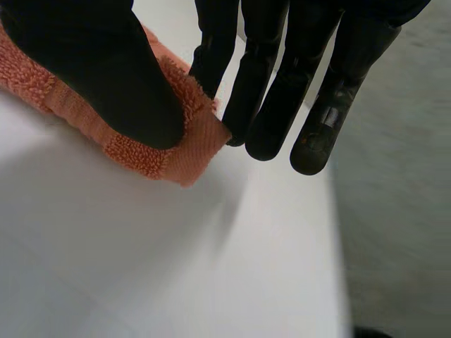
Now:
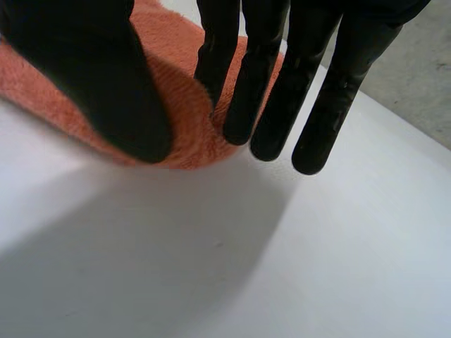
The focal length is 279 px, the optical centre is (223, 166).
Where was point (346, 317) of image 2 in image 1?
out of view
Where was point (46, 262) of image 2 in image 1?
out of view
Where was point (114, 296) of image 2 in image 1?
out of view
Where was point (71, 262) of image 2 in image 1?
out of view
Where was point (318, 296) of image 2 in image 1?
out of view
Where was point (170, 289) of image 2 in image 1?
out of view
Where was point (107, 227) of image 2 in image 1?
out of view
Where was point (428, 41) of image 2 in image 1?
out of view
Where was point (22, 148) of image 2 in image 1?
out of view
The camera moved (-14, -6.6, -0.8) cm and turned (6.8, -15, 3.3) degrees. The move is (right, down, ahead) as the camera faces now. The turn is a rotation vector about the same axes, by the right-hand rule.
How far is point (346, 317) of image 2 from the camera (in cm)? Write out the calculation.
In image 1: out of view, so can't triangulate
Estimated depth ≈ 13.4 cm
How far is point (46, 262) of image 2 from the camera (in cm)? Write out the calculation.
In image 1: out of view, so can't triangulate
Estimated depth ≈ 9.5 cm
